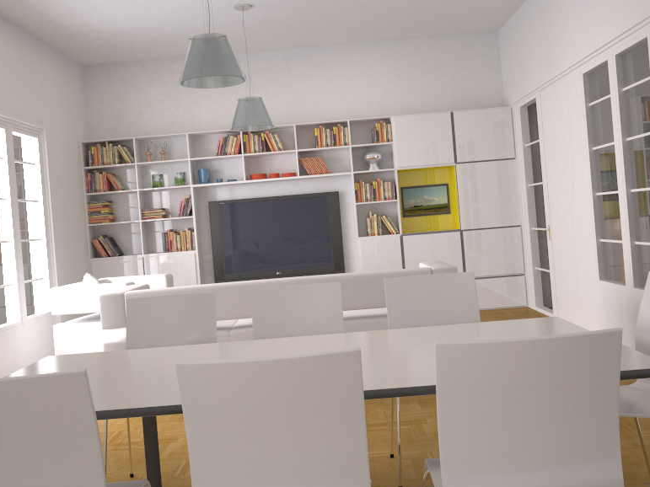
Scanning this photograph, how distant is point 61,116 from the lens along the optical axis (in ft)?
28.4

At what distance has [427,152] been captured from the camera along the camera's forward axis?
9.20m

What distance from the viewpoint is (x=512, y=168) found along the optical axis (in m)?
9.19

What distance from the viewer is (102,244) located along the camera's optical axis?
370 inches

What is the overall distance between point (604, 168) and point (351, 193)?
3.73 metres

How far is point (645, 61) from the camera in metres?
5.43

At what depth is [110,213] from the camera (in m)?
9.41

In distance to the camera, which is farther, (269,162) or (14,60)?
(269,162)

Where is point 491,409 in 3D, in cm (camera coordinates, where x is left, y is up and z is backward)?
(-43, -42, -194)

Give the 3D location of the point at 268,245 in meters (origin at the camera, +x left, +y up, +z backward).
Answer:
(0.72, -0.02, -9.46)

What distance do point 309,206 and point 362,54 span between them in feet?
6.80

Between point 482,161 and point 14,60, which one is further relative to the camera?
point 482,161

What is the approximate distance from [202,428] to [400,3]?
6.77 m

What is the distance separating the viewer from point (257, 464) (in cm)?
196

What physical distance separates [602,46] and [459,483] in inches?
196

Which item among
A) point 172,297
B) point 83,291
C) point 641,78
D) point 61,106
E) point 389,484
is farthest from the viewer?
point 61,106

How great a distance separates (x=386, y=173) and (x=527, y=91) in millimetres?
2039

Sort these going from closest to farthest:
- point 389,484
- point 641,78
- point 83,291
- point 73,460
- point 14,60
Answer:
point 73,460, point 389,484, point 641,78, point 83,291, point 14,60

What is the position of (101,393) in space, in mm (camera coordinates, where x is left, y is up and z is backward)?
(769, -517, -2583)

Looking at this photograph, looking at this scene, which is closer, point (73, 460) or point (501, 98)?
point (73, 460)

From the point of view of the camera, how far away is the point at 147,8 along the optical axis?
7.33 m

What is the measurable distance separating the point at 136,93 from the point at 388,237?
372cm

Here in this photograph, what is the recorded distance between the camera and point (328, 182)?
9515 mm
